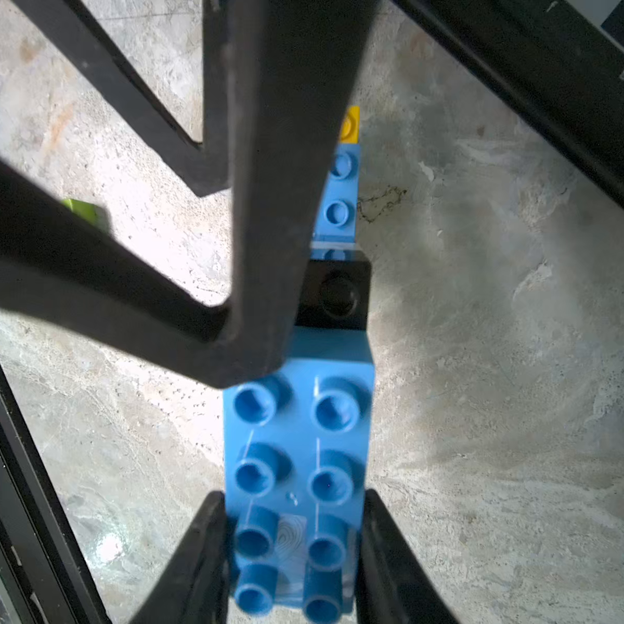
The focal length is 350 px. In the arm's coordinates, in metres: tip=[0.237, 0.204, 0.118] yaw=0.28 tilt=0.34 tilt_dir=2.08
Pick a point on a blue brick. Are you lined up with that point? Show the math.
Blue brick: pixel (295, 414)
Going straight down, the gripper lands at: (288, 508)
Gap right in the picture ≈ 0.003 m
Gap up in the picture ≈ 0.033 m
Picture right, in the arm's axes = (cos(yaw), sin(yaw)) = (cos(0.28), sin(0.28)) = (0.961, 0.276)
Picture up, in the arm's axes = (-sin(yaw), cos(yaw)) = (-0.276, 0.961)
Move = gap right · picture right + gap up · picture up = 0.003 · (0.961, 0.276) + 0.033 · (-0.276, 0.961) = (-0.006, 0.033) m
Goal = tip + move = (0.237, 0.204) + (-0.006, 0.033) = (0.231, 0.237) m
Distance to move = √((-0.006)² + 0.033²) = 0.034 m
Lined up (within 0.02 m)? 0.034 ≥ 0.02, so no
